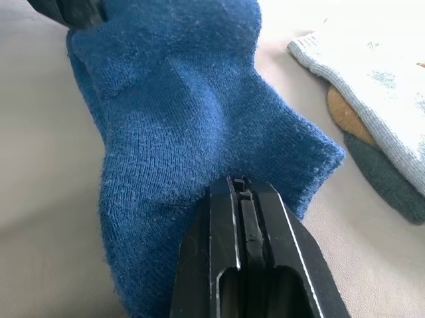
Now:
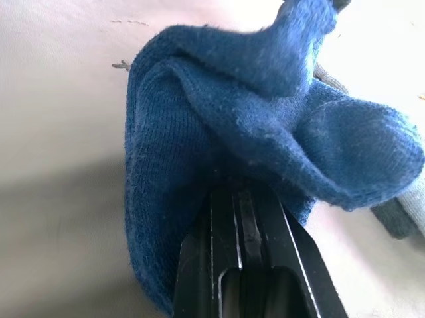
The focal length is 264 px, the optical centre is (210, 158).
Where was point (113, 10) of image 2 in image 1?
hidden
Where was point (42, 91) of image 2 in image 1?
[17, 152]
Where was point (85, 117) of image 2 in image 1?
[56, 169]
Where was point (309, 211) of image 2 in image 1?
on the gripper
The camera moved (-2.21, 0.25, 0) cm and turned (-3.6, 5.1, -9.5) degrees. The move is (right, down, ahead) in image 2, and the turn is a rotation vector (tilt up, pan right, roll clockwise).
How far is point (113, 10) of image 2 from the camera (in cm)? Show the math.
Same point in image 1: hidden, so can't triangulate
Estimated depth ≈ 13.3 cm
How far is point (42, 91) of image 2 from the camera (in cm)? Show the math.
Same point in image 1: (17, 152)
Lens distortion: small
Without the rotation = (17, 152) rotated by (3.6, -5.1, 9.5) degrees = (-18, 98)
Shift in x = -18 - 42 = -60 px
Pixels from centre = -18 - 210 = -228 px
Depth = (focal length × move right - pixels from centre × move ahead) / shift = (264 × (-2.21) - (-228) × 0) / (-60) = (-583.44 - 0) / (-60) = -583.44 / (-60) = 9.7 cm
